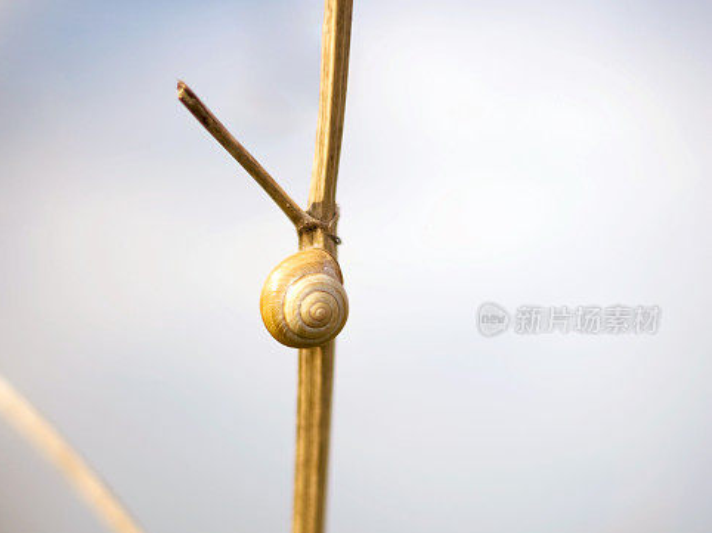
* **spatial distance the thin side branch at [245, 160] to the snail shell at [305, 300]:** 3.0cm.
* **range to the snail shell at [305, 300]:** 23.6cm.
* **distance camera to the spot at pixel [310, 511]:** 25.8cm.
* **the thin side branch at [245, 160] depth value:** 22.0cm.
